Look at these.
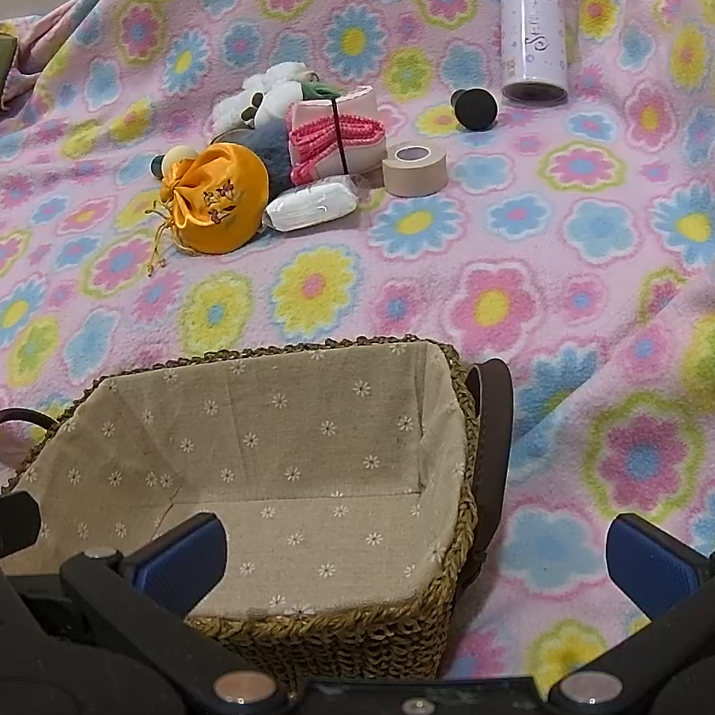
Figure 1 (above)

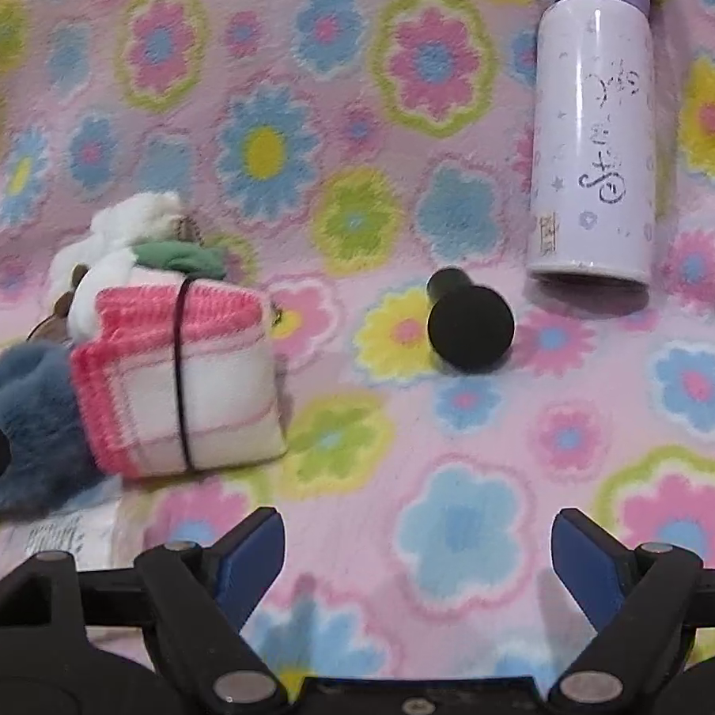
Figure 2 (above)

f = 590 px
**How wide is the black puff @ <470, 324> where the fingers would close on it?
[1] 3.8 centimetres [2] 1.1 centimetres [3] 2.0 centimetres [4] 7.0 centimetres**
[1]

